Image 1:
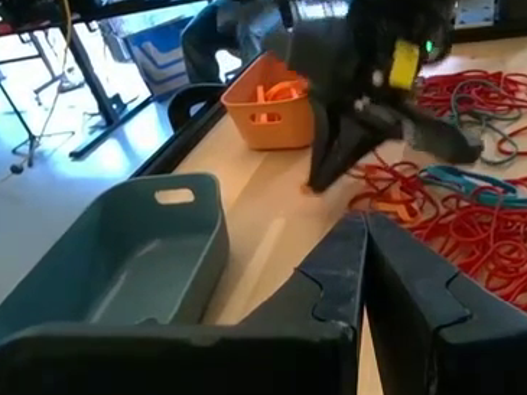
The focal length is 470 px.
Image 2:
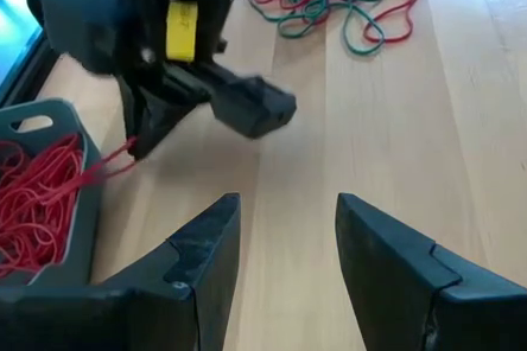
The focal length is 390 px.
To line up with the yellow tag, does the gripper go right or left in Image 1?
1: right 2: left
1: right

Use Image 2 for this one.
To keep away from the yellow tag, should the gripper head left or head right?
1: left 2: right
2: right

